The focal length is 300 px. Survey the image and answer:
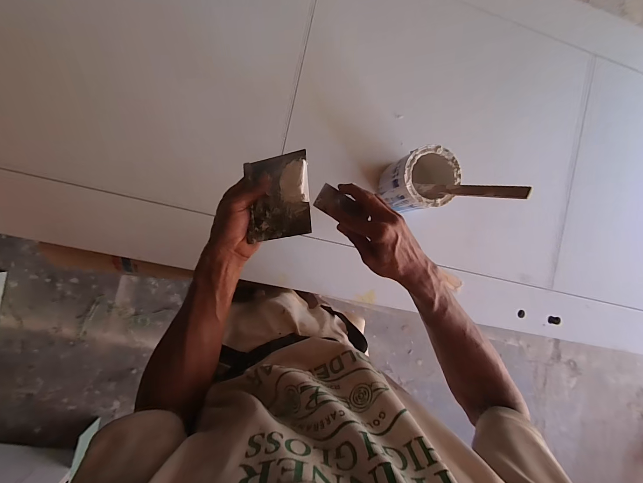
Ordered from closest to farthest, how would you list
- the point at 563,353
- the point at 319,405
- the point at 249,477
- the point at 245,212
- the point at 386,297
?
the point at 249,477 → the point at 319,405 → the point at 245,212 → the point at 386,297 → the point at 563,353

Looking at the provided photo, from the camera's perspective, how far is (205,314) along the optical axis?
415 millimetres

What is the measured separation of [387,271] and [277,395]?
0.697ft

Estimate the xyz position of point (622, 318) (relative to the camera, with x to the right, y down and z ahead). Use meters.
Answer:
(0.762, 0.194, 0.761)

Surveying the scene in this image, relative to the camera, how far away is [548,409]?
5.453ft

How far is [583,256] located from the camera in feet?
4.09

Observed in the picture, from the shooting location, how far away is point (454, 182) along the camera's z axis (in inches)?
21.55

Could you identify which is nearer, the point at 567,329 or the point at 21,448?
the point at 567,329

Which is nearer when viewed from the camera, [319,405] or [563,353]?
[319,405]

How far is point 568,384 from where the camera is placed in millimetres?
1750

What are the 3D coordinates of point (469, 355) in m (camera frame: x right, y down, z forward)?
(0.205, 0.157, 0.416)

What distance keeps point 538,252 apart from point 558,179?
186 millimetres

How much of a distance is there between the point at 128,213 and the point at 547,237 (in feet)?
3.32

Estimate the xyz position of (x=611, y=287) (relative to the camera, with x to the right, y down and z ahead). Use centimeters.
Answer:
(115.5, 18.1, 119.6)

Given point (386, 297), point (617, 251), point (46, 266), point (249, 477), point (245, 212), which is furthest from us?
point (46, 266)

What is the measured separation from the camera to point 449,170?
1.811ft

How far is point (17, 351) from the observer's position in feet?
4.09

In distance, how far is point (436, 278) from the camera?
42.5cm

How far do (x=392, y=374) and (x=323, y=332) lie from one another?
1.20 meters

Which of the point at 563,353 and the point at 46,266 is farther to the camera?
the point at 563,353

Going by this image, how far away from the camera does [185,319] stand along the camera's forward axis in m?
0.41

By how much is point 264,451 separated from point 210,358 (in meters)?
0.19

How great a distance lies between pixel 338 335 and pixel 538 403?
5.822 feet
